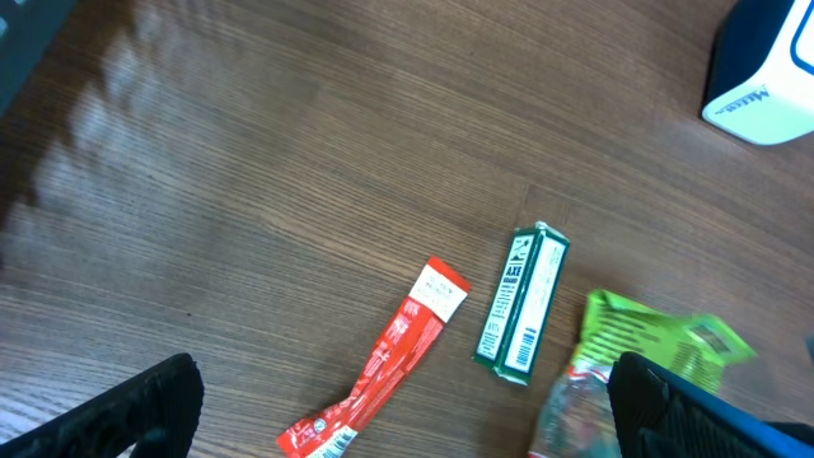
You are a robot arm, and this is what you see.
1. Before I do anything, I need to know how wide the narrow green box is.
3.6 centimetres
